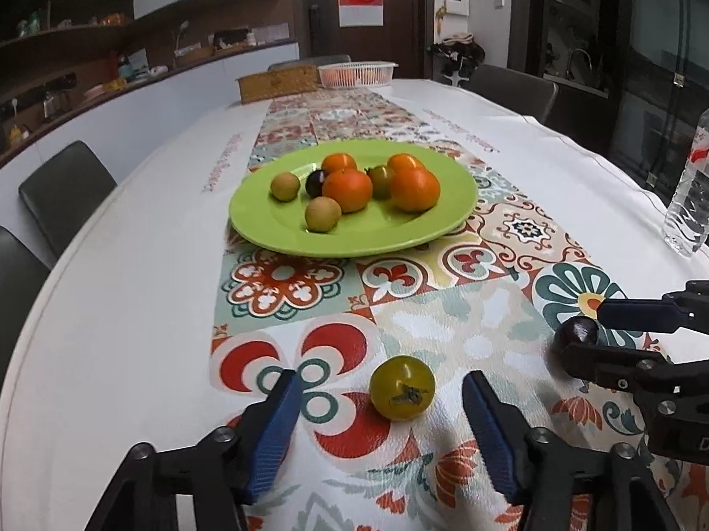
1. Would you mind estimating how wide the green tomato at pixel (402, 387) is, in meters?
My estimate is 0.028 m.
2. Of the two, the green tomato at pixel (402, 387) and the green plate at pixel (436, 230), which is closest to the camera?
It looks like the green tomato is nearer.
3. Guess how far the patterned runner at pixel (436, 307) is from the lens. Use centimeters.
It's roughly 17.9 cm from the lens.
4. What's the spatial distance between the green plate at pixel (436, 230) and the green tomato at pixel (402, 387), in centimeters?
11.5 cm or so.
